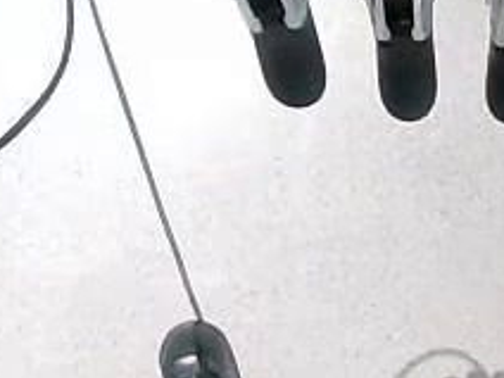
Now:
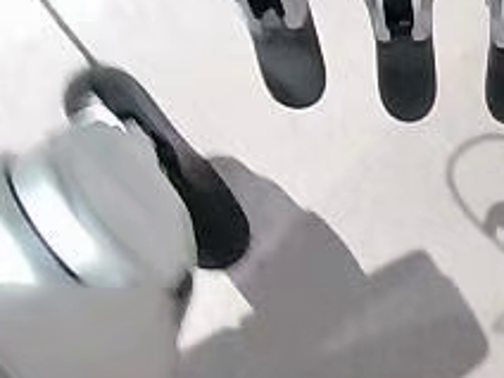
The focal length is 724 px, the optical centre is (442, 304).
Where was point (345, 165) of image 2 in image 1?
out of view
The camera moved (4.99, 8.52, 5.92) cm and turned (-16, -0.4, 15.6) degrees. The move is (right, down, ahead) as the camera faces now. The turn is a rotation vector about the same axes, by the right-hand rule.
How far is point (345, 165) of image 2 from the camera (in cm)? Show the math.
Match in image 1: out of view, so can't triangulate
Depth by eye ≈ 69.2 cm
